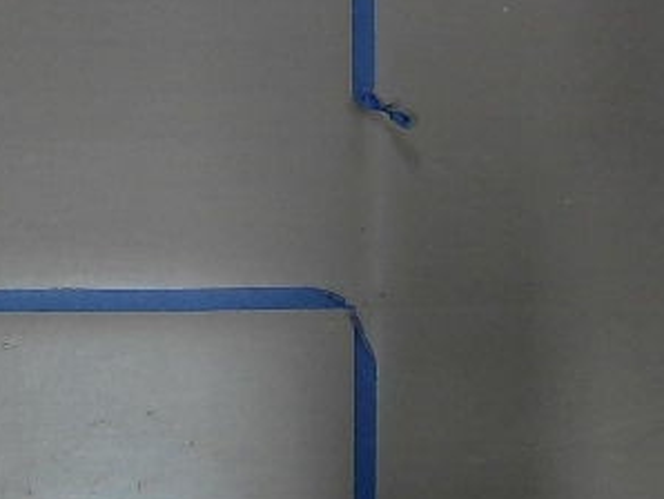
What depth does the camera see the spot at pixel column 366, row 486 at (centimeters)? 45.1 cm
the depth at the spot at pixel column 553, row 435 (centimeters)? 45.4 cm
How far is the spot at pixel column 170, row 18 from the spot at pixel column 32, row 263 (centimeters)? 12.1 cm
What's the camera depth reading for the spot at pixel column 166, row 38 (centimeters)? 45.1 cm
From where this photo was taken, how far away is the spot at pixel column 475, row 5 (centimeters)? 45.5 cm
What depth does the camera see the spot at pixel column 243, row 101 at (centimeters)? 45.2 cm
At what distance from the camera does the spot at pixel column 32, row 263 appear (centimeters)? 44.8 cm
